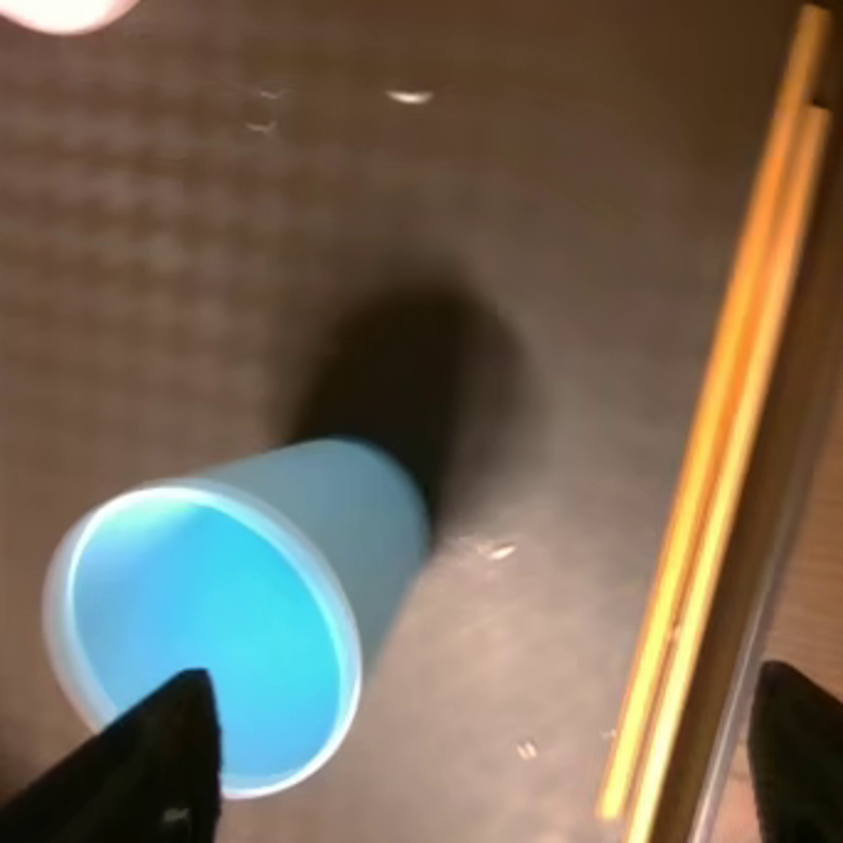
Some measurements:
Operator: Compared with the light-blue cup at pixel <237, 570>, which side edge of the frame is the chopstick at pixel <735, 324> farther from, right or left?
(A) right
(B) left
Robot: B
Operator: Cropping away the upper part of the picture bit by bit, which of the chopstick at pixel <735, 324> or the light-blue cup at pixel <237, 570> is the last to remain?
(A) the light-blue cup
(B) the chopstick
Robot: A
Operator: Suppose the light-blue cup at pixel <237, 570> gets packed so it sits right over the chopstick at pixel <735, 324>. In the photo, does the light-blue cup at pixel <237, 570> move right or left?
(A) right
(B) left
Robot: A
